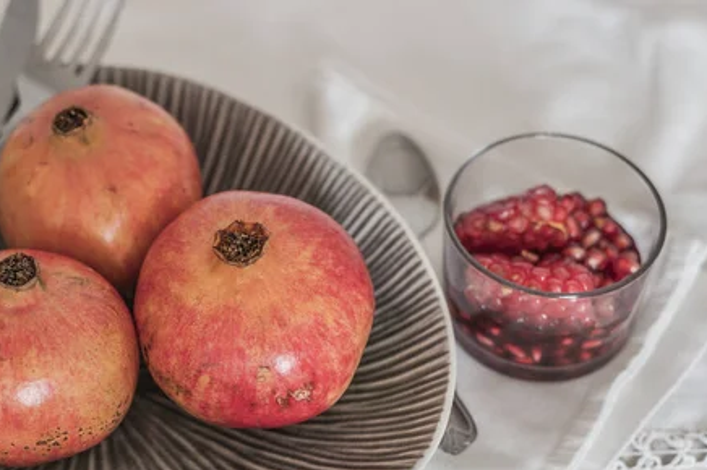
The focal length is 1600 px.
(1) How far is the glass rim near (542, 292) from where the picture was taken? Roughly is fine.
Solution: Estimated at 60 cm.
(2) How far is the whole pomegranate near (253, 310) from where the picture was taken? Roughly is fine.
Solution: Estimated at 53 cm.
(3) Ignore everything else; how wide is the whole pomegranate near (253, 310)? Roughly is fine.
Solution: I'd put it at 8 cm.
